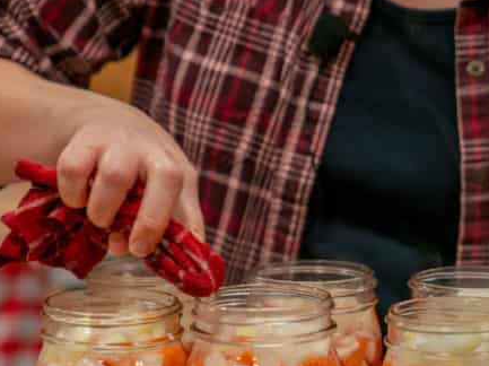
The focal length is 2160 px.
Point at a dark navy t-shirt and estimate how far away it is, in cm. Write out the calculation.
Pixel: (392, 151)
Endpoints: (381, 308), (410, 10)
Size in pixels = √((410 - 381)² + (308 - 10)²) = 299 px
True size ≈ 20.9 cm
Depth = focal length · true size / size in pixels = 2160 · 20.9 / 299 = 151.0 cm
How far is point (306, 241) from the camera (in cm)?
153.8
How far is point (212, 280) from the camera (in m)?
1.23
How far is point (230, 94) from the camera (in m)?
1.52
